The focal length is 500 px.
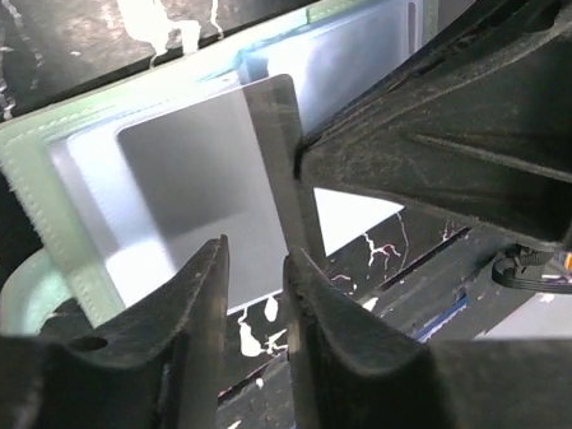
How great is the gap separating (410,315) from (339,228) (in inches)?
5.07

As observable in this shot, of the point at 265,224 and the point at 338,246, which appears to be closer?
the point at 265,224

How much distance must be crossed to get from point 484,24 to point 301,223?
0.091 m

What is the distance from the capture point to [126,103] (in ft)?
0.444

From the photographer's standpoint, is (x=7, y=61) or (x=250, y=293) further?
(x=250, y=293)

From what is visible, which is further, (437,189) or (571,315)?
(571,315)

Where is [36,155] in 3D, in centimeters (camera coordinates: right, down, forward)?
(-6.6, -1.6, 12.8)

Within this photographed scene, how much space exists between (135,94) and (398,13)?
9.5 centimetres

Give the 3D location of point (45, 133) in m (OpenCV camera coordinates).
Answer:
(-0.064, -0.022, 0.128)

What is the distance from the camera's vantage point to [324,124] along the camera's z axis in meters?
0.163

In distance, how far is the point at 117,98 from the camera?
13.3cm

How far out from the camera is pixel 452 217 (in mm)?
152

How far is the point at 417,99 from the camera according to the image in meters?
0.133

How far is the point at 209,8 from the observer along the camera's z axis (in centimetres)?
14.1

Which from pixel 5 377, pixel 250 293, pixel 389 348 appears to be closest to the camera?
pixel 5 377

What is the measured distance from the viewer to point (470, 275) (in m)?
0.338

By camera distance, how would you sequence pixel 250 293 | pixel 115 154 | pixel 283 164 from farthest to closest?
pixel 250 293
pixel 283 164
pixel 115 154

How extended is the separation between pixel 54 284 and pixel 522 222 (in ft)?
0.460

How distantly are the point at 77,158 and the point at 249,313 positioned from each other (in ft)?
0.368

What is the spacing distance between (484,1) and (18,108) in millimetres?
131

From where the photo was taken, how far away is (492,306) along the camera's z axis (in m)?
0.379

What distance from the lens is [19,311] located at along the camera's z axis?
0.146 m

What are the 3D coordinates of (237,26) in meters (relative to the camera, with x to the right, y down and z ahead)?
(-0.015, -0.058, 0.149)
